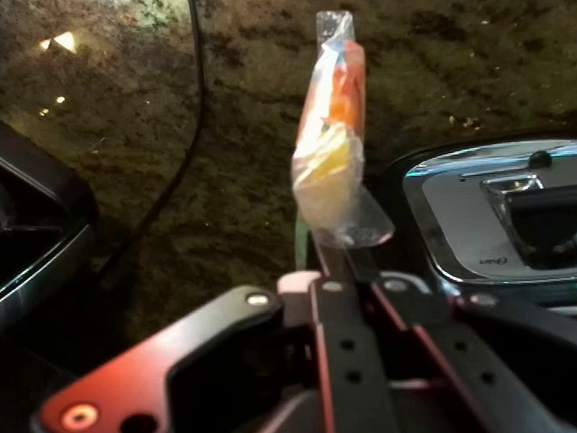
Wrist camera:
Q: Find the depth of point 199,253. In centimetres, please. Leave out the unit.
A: 48.8
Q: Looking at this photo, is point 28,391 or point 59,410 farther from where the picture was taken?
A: point 28,391
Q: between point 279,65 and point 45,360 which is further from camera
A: point 45,360
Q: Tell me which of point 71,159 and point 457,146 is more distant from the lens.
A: point 71,159
